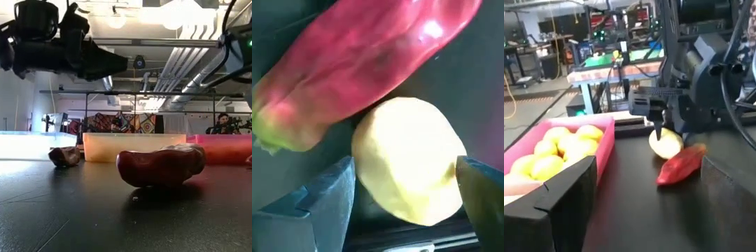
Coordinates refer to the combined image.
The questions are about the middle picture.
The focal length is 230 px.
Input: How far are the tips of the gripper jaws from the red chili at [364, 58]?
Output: Close to 5 cm.
